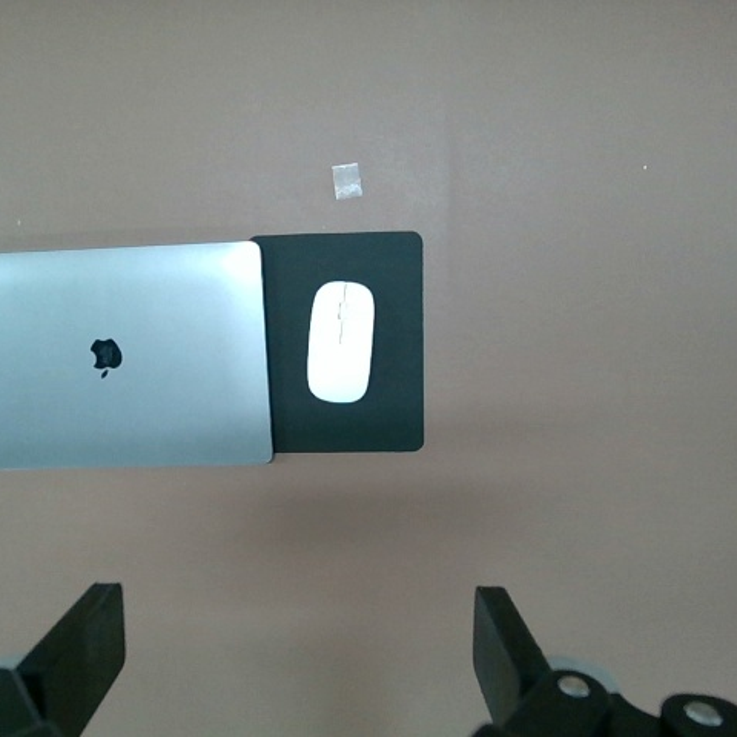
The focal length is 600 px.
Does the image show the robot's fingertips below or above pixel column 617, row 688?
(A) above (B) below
A
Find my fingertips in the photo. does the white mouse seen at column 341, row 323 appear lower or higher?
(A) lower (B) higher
B
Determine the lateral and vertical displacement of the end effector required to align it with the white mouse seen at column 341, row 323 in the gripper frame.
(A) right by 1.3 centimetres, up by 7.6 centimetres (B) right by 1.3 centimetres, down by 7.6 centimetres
A
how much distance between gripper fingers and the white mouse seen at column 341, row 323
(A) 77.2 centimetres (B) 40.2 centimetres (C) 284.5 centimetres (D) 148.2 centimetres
B
